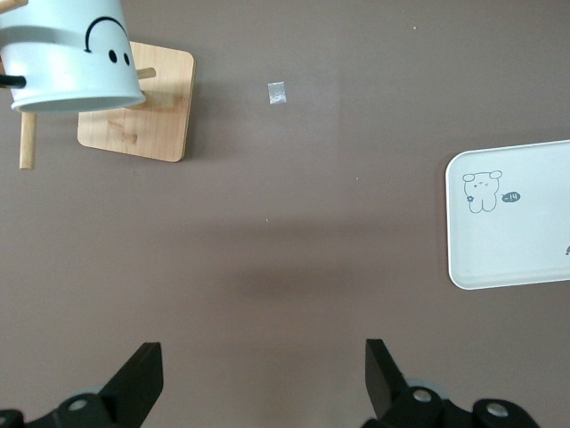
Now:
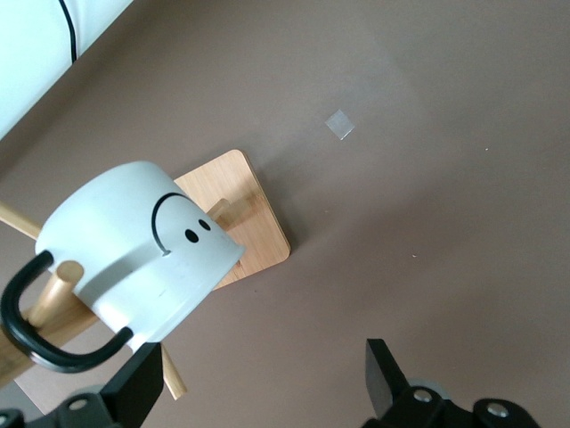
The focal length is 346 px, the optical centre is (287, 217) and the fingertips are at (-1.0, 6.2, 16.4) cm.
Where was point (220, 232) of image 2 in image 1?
[134, 72]
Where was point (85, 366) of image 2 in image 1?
out of view
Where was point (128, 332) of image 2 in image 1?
[22, 80]
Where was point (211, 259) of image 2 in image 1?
[116, 79]
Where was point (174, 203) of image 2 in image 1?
[114, 28]
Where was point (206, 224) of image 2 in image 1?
[128, 59]
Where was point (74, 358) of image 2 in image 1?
out of view
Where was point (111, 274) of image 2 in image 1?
[36, 33]
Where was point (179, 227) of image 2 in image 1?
[107, 44]
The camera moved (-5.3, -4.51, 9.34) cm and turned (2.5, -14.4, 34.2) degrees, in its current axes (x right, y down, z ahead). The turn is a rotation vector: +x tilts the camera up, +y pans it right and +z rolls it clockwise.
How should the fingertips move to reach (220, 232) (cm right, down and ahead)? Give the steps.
Match in image 1: (134, 72)
Lens distortion: small
With the camera's turn undone = (134, 72) rotated by (-2.5, 14.4, -34.2) degrees = (182, 177)
Shift in y = 177 - 232 = -55 px
Pixels from centre = 177 - 217 = -40 px
Depth = (focal length × move down - pixels from centre × move ahead) / shift = (346 × (-4.51) - (-40) × 9.34) / (-55) = (-1560.46 - (-373.6)) / (-55) = -1186.86 / (-55) = 21.6 cm
Right of the camera = (x - centre x) × depth / focal length = (220 - 287) × 21.6 / 346 = -4.2 cm
Down from the camera = (y - centre y) × depth / focal length = (232 - 217) × 21.6 / 346 = 0.9 cm
From the fingertips = (right, down, depth) - fingertips = (-4.2, 0.9, 21.6) - (-1.0, 6.2, 16.4) = (-3.2, -5.3, 5.2) cm
Between the fingers? no
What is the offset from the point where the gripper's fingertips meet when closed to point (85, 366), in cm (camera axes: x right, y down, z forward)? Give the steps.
Match in image 1: out of view, so can't triangulate
Estimated depth ≈ 16.8 cm
Right of the camera = (x - centre x) × depth / focal length = (85 - 287) × 16.8 / 346 = -9.8 cm
Down from the camera = (y - centre y) × depth / focal length = (366 - 217) × 16.8 / 346 = 7.2 cm
From the fingertips = (right, down, depth) - fingertips = (-9.8, 7.2, 16.8) - (-1.0, 6.2, 16.4) = (-8.8, 1.0, 0.4) cm
Between the fingers? no
